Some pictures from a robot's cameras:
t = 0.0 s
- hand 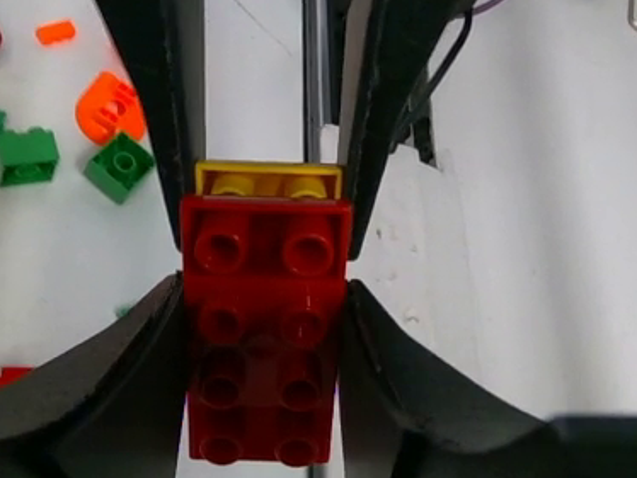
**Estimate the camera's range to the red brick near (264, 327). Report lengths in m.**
approximately 0.132 metres

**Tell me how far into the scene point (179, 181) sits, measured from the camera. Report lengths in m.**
approximately 0.138 metres

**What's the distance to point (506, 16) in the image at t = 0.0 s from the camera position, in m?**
approximately 0.699 metres

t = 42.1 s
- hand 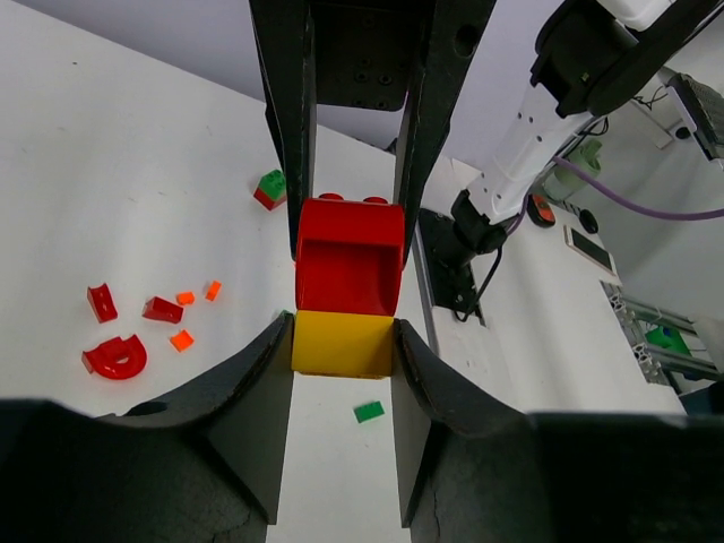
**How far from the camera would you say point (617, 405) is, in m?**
approximately 0.751 metres

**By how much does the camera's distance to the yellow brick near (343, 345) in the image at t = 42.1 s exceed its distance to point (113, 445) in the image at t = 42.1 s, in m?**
approximately 0.092 metres

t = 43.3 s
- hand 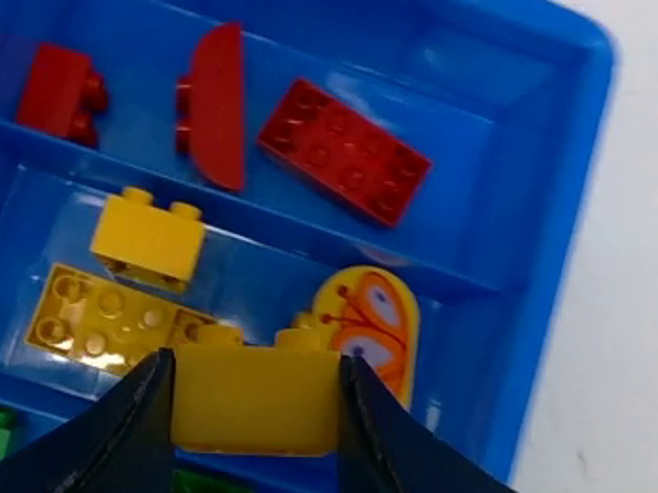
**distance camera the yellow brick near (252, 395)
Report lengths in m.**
approximately 0.131 metres

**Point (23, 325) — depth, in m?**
approximately 0.273 metres

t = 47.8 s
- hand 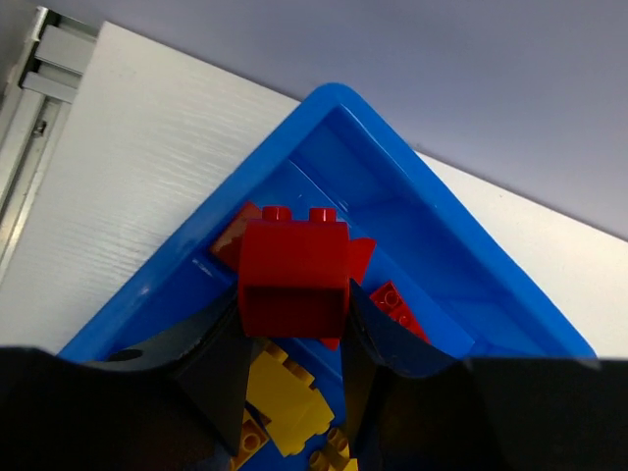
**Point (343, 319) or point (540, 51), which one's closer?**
point (343, 319)

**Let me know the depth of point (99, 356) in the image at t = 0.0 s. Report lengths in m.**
approximately 0.096 metres

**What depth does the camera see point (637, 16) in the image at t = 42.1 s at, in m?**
approximately 0.346 metres

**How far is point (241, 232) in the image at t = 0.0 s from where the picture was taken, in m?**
approximately 0.122 metres

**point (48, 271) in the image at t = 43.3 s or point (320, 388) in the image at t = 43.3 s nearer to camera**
point (320, 388) in the image at t = 43.3 s

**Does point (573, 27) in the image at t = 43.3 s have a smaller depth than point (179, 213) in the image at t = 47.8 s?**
no

